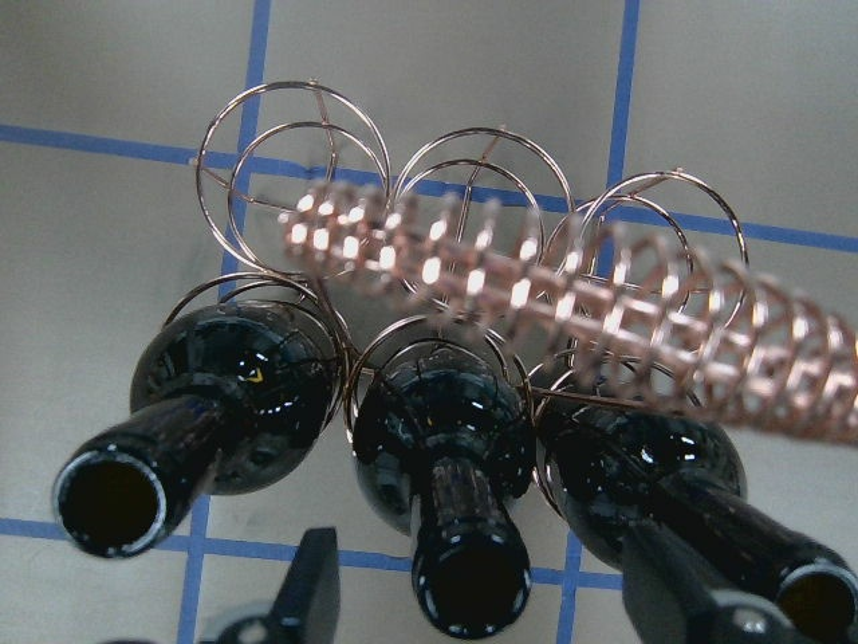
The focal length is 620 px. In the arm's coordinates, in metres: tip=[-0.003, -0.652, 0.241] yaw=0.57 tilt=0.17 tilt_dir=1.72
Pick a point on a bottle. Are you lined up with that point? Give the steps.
Bottle: at (233, 385)
Spot straight below the gripper: (478, 550)
Offset right in the picture: about -0.074 m
Offset up in the picture: about 0.043 m
Picture right, in the arm's axes = (cos(yaw), sin(yaw)) = (cos(0.57), sin(0.57)) = (0.842, 0.540)
Picture up, in the arm's axes = (-sin(yaw), cos(yaw)) = (-0.540, 0.842)
Move = offset right * picture right + offset up * picture up = -0.074 * (0.842, 0.540) + 0.043 * (-0.540, 0.842) = (-0.086, -0.004) m
Target = tip + move = (-0.003, -0.652) + (-0.086, -0.004) = (-0.089, -0.656) m
Distance to move = sqrt((-0.086)^2 + (-0.004)^2) = 0.086 m
Lined up (within 0.02 m)? 0.086 >= 0.02, so no
